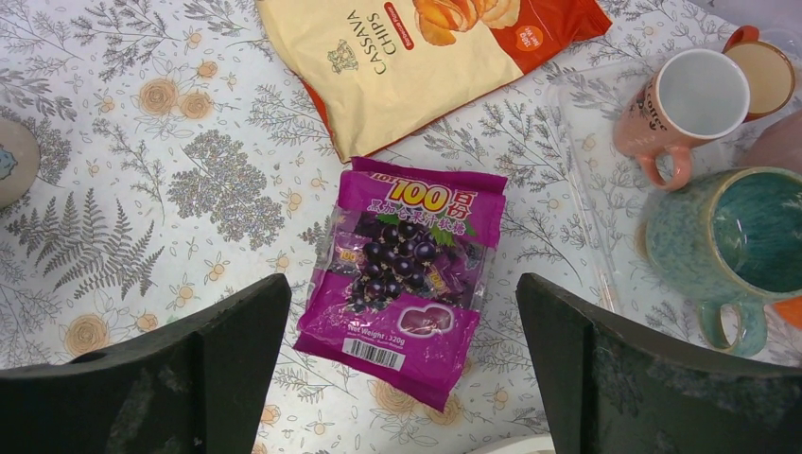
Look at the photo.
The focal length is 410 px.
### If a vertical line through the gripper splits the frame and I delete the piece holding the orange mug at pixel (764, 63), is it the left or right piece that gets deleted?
right

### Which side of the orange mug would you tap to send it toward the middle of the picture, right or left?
right

